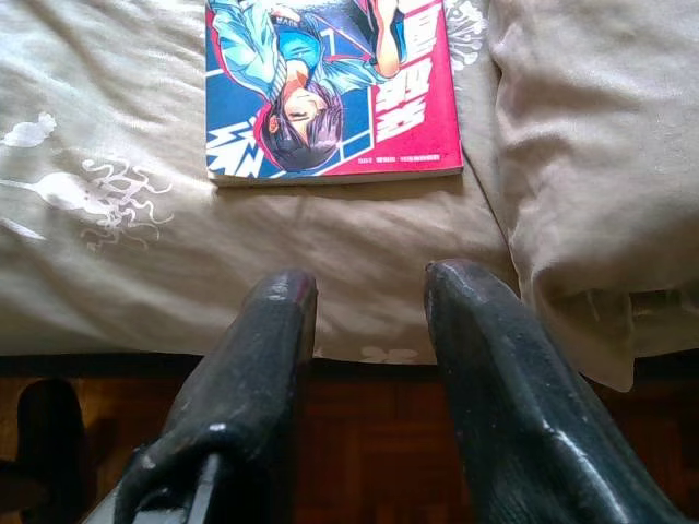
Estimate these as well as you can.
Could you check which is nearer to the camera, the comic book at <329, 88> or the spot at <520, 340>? The spot at <520, 340> is closest.
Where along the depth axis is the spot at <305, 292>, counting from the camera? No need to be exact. Its depth is about 8 cm.
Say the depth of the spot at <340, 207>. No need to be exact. It's roughly 26 cm from the lens.
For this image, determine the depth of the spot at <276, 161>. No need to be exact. I'd say 26 cm.
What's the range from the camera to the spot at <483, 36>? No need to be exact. I'd estimate 27 cm.
